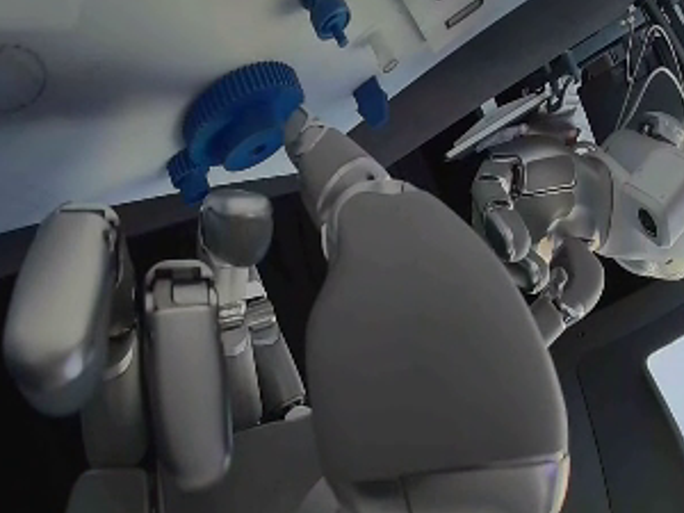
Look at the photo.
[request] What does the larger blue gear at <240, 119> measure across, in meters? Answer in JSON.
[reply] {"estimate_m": 0.056}
